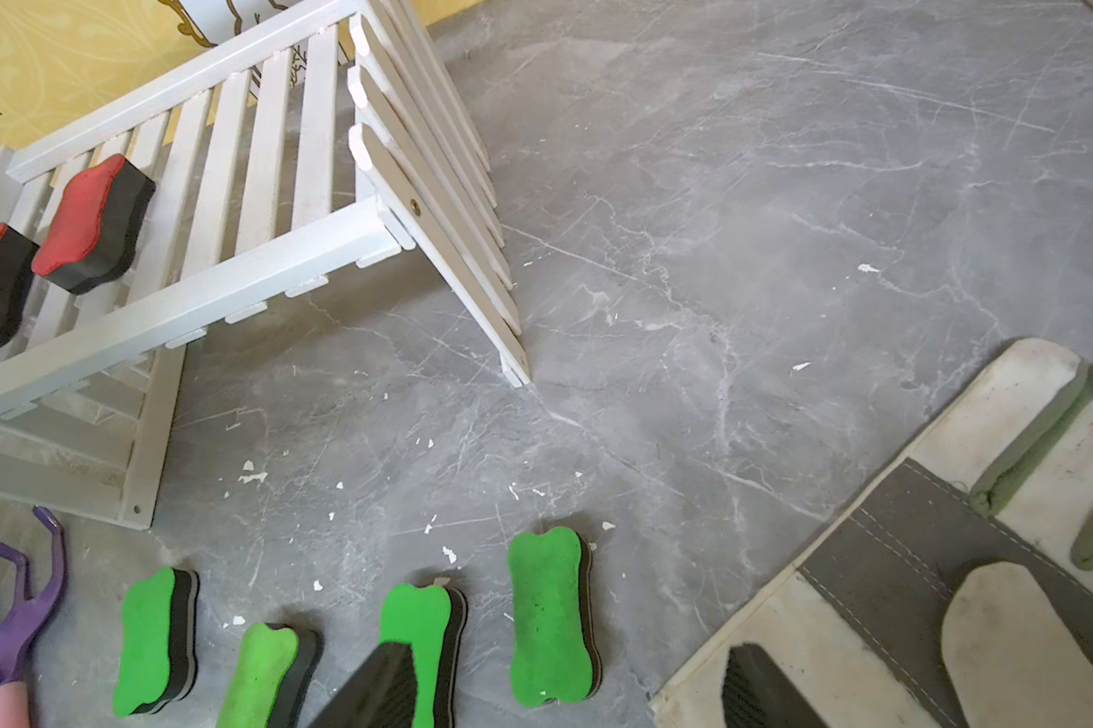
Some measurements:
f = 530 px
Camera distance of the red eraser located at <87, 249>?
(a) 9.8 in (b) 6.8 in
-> (a)
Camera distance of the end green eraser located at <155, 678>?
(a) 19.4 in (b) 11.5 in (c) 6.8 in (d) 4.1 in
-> (b)
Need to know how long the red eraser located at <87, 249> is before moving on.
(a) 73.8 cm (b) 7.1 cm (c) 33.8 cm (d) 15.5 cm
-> (b)
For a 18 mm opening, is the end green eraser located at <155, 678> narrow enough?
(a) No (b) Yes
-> (a)
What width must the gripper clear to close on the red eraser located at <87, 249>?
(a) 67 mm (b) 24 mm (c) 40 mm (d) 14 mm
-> (c)
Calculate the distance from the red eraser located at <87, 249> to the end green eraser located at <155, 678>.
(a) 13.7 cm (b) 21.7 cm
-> (b)
